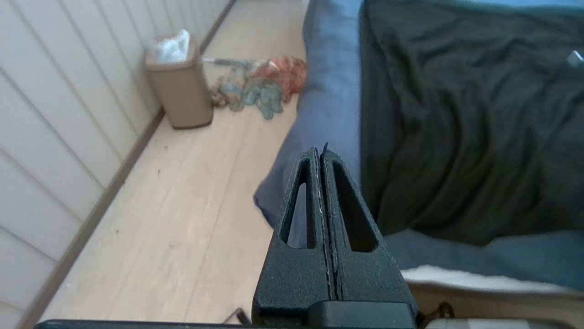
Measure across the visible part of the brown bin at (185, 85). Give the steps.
Real size ≈ 18.5 cm
Edge pixels: (159, 93), (205, 79)
Apparent size = sqrt((205 - 159)^2 + (93 - 79)^2) = 48 px
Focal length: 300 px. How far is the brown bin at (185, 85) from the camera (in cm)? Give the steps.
Depth = focal length * real size / apparent size = 300 * 18.5 / 48 = 115.6 cm
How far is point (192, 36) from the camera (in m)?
1.152
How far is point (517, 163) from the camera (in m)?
0.338
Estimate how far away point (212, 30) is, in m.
1.725
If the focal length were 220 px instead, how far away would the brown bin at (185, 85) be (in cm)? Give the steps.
Depth = focal length * real size / apparent size = 220 * 18.5 / 48 = 84.8 cm
